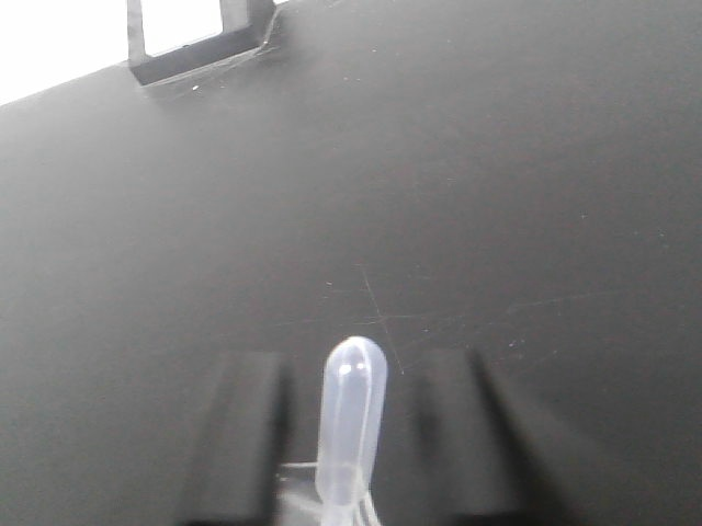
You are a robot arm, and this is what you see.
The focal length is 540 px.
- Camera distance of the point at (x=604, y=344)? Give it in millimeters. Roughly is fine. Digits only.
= 214
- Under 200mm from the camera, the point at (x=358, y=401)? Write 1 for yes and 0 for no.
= 1
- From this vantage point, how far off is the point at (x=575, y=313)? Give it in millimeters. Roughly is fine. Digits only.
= 227
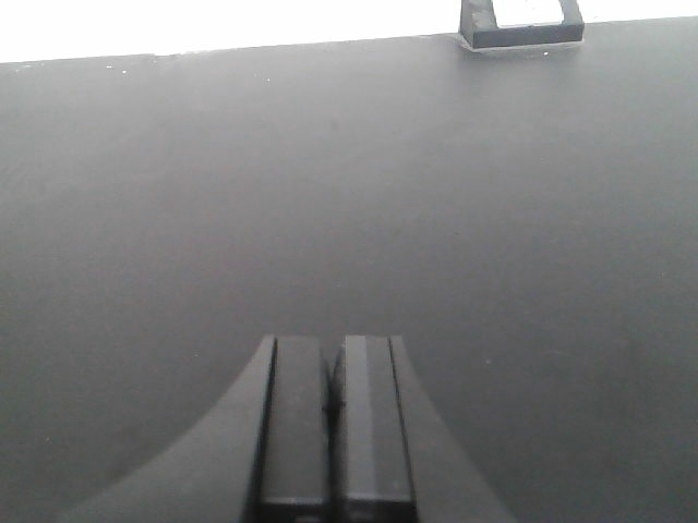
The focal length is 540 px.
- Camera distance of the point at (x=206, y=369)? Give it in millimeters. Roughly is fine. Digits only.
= 282
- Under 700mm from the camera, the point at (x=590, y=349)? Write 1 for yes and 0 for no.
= 1
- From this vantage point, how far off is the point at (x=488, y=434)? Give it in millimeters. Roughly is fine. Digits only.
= 242
